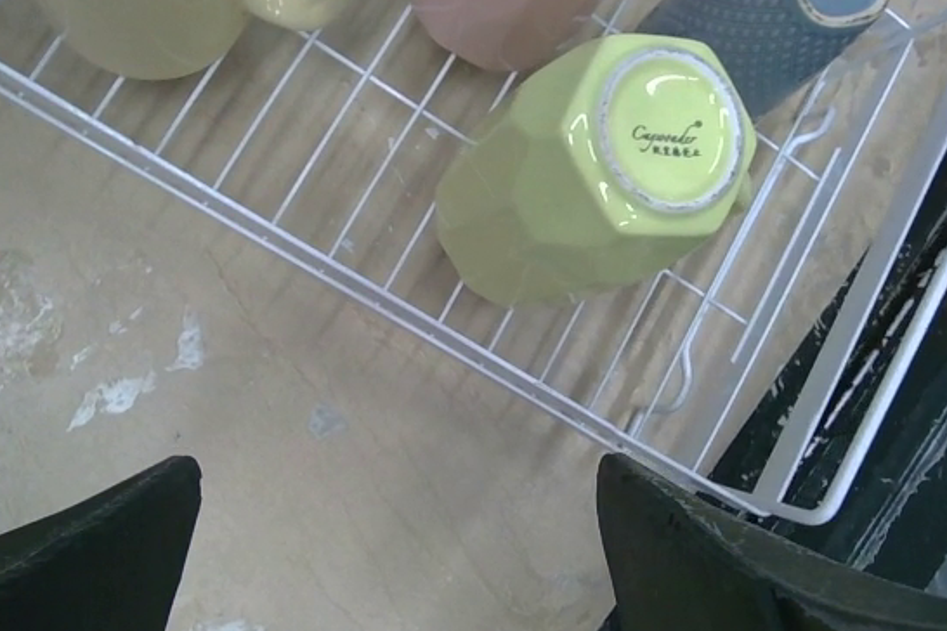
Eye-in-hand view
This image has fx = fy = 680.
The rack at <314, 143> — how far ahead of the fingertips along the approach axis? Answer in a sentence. In the gripper's forward direction, the gap from the tips to the rack at <314, 143> measures 21.4 cm.
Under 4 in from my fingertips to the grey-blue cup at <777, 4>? no
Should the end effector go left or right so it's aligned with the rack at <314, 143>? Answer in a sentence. Measured against the claw, the rack at <314, 143> lies left.
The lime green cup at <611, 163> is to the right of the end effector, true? yes
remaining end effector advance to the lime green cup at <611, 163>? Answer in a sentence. Measured along the approach axis, the fingertips are short of the lime green cup at <611, 163> by 8.3 cm.
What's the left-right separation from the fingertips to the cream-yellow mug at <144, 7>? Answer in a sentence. To line the gripper up with the cream-yellow mug at <144, 7>, it needs to move 8.6 cm to the left.
